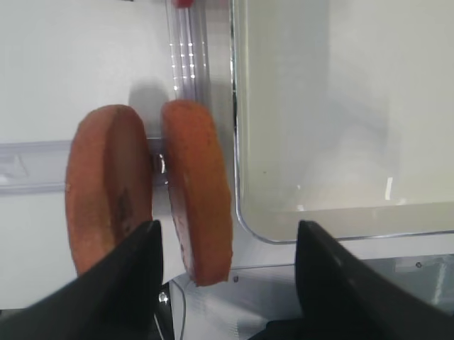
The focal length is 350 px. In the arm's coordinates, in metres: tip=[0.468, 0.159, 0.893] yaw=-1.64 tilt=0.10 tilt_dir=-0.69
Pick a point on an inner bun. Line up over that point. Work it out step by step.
Inner bun: pixel (197, 190)
Spot straight below the gripper: (227, 212)
Offset right in the image ≈ -0.012 m
Offset up in the image ≈ 0.009 m
Image right, in the arm's axes = (cos(yaw), sin(yaw)) = (cos(-1.64), sin(-1.64)) = (-0.069, -0.998)
Image up, in the arm's axes = (-sin(yaw), cos(yaw)) = (0.998, -0.069)
Move = offset right × image right + offset up × image up = -0.012 × (-0.069, -0.998) + 0.009 × (0.998, -0.069) = (0.010, 0.011) m
New position = tip + move = (0.468, 0.159) + (0.010, 0.011) = (0.478, 0.170) m
Length of the move = √(0.010² + 0.011²) = 0.015 m
Lined up before the move (within 0.02 m)? 0.015 < 0.02, so yes
